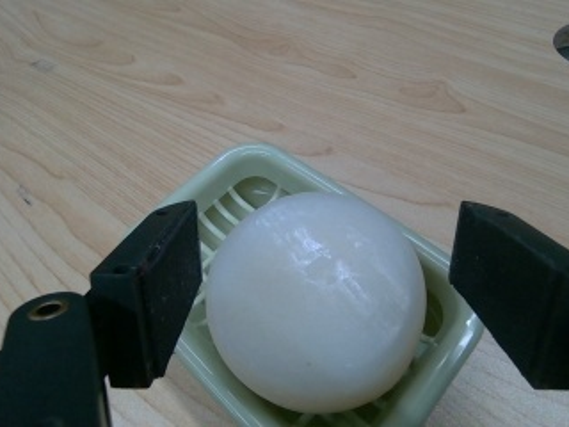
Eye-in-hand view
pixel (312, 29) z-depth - 26.8 centimetres.
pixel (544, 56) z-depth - 22.2 centimetres.
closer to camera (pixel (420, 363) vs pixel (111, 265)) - Pixel (111, 265).
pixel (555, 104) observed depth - 20.1 centimetres.
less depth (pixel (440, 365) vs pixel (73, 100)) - Pixel (440, 365).
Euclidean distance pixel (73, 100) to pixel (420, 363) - 26.1 centimetres.
